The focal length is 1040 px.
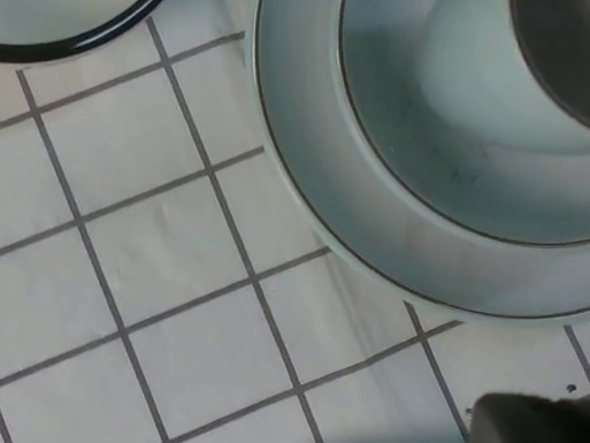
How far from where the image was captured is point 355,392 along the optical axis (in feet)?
1.167

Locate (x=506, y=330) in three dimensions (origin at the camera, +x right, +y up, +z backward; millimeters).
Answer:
(72, -37, -371)

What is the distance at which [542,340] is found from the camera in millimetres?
374

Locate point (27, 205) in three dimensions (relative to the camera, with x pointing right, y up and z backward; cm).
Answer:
(-8.7, 0.5, -33.2)

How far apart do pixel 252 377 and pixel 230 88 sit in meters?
0.098

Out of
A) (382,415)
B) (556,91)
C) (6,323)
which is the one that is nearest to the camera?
(556,91)

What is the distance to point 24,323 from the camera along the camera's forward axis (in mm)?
330

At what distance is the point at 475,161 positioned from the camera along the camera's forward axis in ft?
1.193

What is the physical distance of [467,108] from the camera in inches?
12.92

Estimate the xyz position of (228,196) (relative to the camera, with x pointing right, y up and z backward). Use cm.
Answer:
(-2.2, 0.8, -34.9)

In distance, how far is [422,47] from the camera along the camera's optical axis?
347 millimetres

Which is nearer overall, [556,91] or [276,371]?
[556,91]

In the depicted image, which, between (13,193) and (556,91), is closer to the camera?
(556,91)

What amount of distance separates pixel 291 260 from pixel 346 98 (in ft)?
0.223

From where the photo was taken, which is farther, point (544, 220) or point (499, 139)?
point (544, 220)

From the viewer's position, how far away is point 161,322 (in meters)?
0.341

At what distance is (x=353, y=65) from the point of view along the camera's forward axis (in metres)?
0.340

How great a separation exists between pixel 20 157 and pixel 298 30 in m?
0.101

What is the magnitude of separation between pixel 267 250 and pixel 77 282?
0.065 metres

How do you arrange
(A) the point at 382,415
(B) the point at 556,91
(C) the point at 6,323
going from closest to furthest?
(B) the point at 556,91, (C) the point at 6,323, (A) the point at 382,415

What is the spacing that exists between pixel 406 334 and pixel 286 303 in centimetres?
4.3

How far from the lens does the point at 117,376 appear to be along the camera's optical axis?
0.336m

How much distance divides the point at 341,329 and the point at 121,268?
7.7cm
